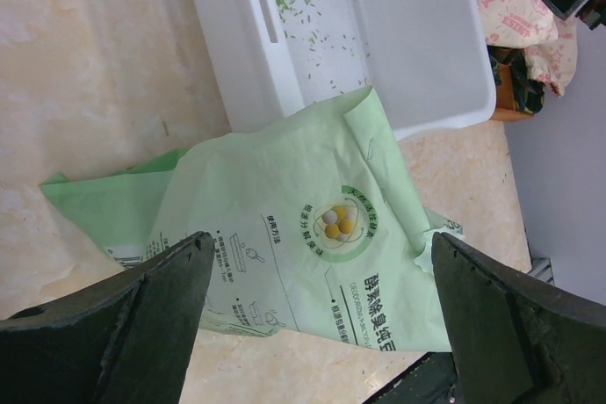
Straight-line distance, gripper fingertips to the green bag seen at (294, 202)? 7.6 centimeters
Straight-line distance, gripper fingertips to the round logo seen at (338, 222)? 7.9 centimeters
